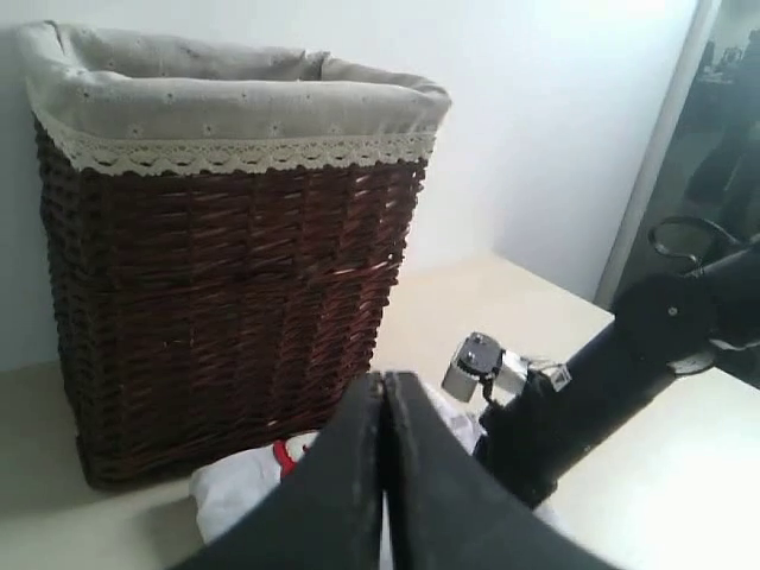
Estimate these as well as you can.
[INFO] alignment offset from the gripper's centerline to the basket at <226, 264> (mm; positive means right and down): -121, 93
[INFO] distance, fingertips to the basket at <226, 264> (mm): 362
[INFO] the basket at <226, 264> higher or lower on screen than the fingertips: higher
